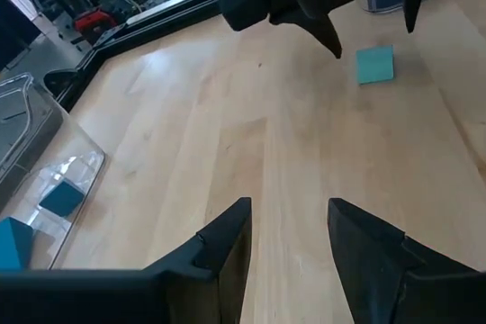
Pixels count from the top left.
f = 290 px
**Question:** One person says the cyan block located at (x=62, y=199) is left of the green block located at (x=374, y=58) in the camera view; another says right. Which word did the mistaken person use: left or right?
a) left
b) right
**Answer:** b

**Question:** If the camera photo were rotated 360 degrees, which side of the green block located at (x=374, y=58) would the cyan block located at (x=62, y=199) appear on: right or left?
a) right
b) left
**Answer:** b

